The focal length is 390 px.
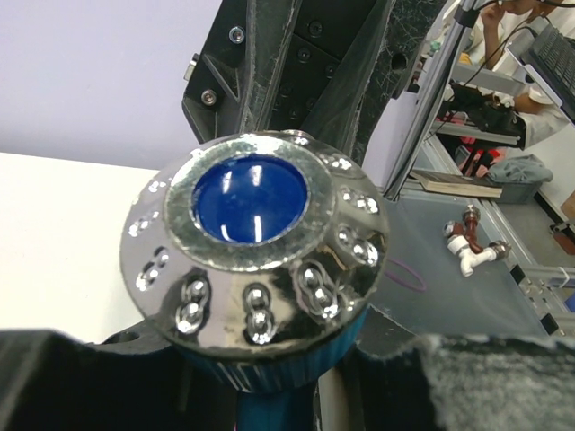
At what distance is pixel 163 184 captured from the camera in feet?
0.230

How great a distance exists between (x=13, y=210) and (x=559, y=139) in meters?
2.952

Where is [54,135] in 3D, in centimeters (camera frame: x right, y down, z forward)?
(-48.7, -16.8, 81.9)

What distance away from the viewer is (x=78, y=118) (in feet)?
2.618

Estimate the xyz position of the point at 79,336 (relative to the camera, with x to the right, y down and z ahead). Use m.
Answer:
(-0.279, 0.162, 0.523)

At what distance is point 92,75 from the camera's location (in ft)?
2.444

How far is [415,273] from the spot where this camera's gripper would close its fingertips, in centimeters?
64.3

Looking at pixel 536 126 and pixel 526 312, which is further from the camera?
pixel 536 126

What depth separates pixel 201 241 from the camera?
61 mm

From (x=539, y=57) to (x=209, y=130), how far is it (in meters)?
0.600

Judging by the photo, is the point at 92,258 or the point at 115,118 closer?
the point at 92,258

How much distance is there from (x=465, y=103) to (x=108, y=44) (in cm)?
116.4

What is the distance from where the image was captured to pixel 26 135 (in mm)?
816

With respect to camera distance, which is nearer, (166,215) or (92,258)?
(166,215)

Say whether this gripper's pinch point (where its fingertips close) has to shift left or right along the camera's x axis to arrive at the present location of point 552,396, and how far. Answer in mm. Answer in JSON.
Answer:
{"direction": "right", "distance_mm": 23}

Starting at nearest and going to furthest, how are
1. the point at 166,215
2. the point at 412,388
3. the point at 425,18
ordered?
the point at 412,388
the point at 166,215
the point at 425,18

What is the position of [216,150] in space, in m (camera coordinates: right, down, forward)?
(-0.013, -0.012, 0.072)

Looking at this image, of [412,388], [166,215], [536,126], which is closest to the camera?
[412,388]

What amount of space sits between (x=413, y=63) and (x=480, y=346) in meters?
0.153

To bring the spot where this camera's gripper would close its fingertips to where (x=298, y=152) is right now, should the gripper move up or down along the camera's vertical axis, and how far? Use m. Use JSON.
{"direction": "up", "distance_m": 0.030}

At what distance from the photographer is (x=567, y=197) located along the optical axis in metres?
2.413

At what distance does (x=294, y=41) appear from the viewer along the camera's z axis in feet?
0.563

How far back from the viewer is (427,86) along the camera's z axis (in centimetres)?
72.8

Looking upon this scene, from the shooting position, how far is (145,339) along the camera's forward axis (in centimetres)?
7.1

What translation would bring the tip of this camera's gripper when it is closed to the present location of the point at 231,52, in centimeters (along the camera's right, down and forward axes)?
(-2.2, -8.7, 1.5)

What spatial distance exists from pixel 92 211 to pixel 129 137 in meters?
0.203
